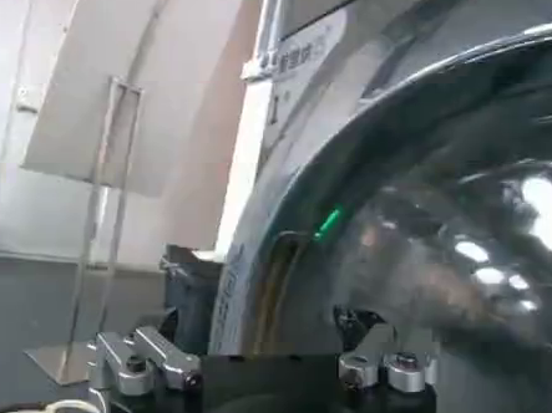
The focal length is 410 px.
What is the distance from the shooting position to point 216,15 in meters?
1.562

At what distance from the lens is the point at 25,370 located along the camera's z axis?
1268mm

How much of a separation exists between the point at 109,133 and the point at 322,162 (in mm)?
1253

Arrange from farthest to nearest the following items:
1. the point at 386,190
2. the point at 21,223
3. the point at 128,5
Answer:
1. the point at 21,223
2. the point at 128,5
3. the point at 386,190

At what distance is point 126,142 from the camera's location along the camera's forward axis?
1471mm

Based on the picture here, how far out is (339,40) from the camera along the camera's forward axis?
0.384m

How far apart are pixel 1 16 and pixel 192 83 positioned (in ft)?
6.748

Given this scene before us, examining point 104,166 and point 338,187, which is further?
point 104,166

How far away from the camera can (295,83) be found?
42.8 cm

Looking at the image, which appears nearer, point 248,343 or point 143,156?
point 248,343

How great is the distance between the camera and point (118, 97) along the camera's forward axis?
1.397m

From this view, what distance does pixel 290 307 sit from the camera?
379mm

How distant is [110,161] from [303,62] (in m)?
1.204

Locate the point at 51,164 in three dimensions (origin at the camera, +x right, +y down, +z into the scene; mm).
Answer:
(-759, -142, 1309)

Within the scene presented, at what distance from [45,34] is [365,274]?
128.28 inches

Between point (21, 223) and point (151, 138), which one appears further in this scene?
point (21, 223)

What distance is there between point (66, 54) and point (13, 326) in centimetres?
114.2

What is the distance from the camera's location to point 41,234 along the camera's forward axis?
2.867 metres

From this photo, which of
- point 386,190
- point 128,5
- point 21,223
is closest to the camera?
point 386,190

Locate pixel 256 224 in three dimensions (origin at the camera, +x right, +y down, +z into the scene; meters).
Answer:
(-0.019, 0.016, 0.363)

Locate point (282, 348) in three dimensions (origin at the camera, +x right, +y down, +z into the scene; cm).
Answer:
(0.5, 13.5, 38.4)

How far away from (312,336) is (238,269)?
3.79 inches

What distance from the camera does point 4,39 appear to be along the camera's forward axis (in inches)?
105.14
